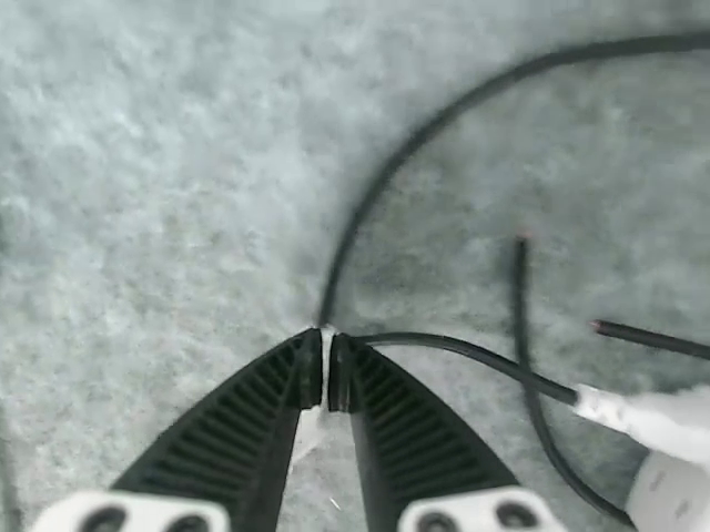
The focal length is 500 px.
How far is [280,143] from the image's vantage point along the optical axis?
0.13 metres

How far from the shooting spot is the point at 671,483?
0.464 ft

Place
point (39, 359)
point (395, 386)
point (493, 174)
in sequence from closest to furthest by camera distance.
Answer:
point (395, 386)
point (493, 174)
point (39, 359)

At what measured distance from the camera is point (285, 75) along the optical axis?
120 mm

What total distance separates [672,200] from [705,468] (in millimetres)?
70

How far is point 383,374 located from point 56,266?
0.10m

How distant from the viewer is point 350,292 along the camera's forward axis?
14.1 centimetres

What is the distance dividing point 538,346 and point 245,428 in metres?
0.09

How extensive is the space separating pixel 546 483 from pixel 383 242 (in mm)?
99

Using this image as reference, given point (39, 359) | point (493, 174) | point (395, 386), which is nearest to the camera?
point (395, 386)

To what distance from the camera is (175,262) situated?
13.8 cm

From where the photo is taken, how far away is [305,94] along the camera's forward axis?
0.12 m

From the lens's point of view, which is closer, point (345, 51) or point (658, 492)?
point (345, 51)

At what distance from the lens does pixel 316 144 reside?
0.413 ft

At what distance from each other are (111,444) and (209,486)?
0.10 meters

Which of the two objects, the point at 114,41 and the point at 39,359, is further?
the point at 39,359

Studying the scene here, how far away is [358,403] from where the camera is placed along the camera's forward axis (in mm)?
104

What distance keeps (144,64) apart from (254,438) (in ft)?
0.29

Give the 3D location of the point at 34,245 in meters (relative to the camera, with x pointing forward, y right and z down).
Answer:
(0.137, -0.085, -0.004)

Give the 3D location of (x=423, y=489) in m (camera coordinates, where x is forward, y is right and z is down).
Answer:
(0.081, 0.012, 0.037)

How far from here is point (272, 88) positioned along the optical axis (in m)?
0.12

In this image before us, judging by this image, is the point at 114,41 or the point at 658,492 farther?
the point at 658,492

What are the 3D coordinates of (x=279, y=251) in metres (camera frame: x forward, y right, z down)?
(0.136, -0.019, -0.003)
